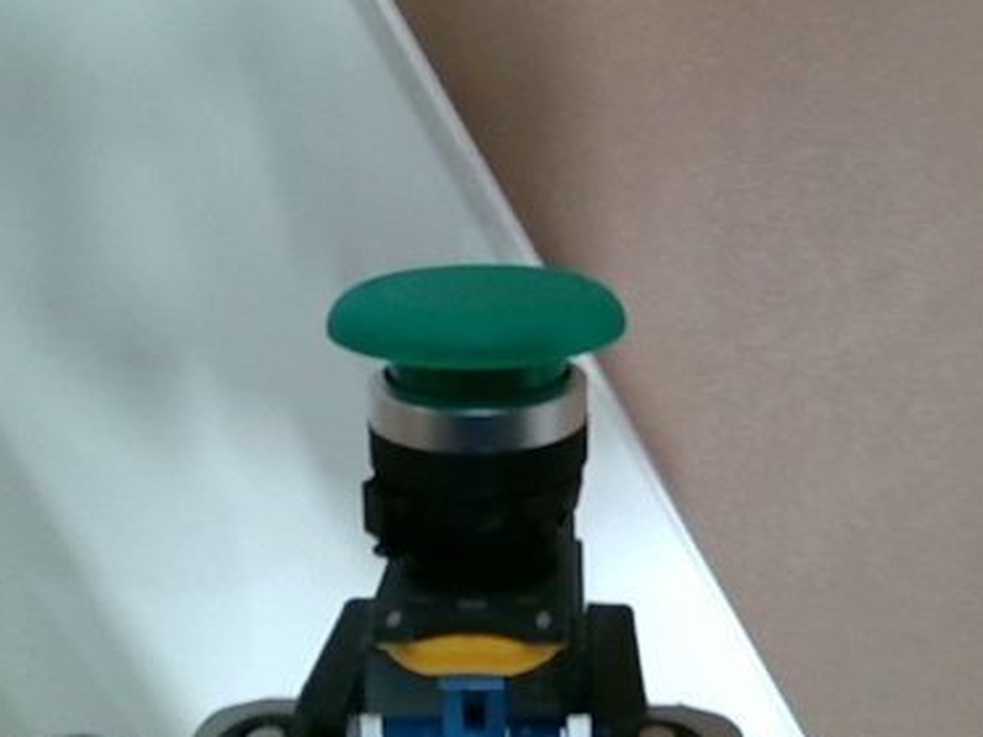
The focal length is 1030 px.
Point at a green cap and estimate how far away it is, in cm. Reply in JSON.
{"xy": [463, 331], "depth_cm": 12.3}
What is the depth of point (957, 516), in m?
0.282
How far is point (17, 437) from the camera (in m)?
0.255
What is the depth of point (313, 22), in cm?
24.6
